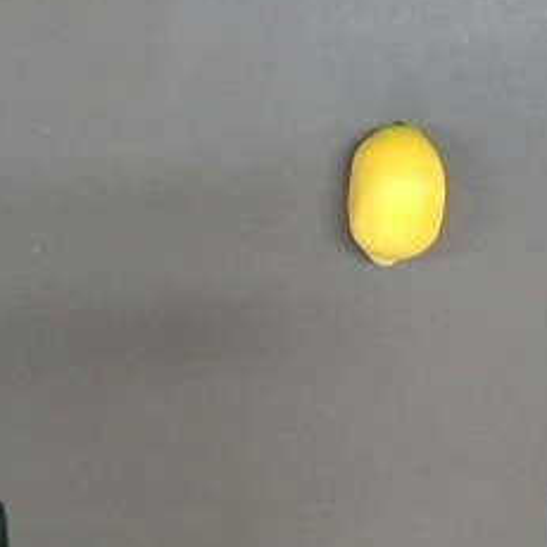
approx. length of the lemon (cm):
8.4
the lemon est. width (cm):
5.9
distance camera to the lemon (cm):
55.9
